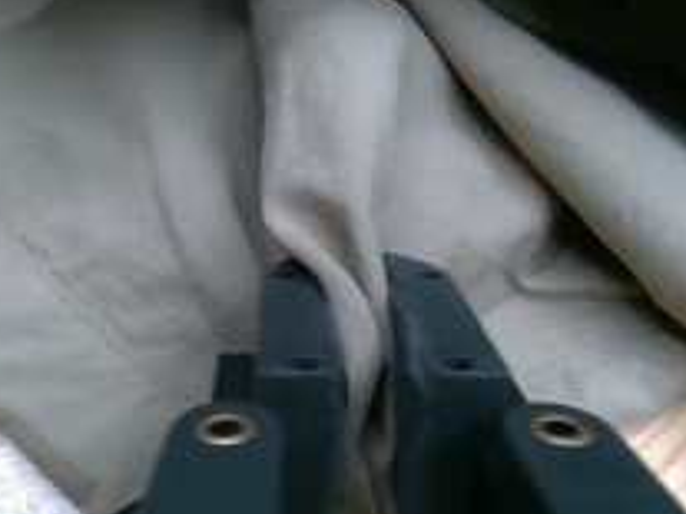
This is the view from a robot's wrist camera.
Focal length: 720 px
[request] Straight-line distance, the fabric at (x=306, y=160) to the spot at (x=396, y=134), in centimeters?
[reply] Roughly 2.1 cm
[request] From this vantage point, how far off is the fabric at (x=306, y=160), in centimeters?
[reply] Roughly 9.7 cm
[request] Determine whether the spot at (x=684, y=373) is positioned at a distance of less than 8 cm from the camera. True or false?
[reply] False
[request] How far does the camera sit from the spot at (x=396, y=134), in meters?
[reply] Roughly 0.113 m
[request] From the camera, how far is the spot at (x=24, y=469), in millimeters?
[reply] Roughly 93 mm
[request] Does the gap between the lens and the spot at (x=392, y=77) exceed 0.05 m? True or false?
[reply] True
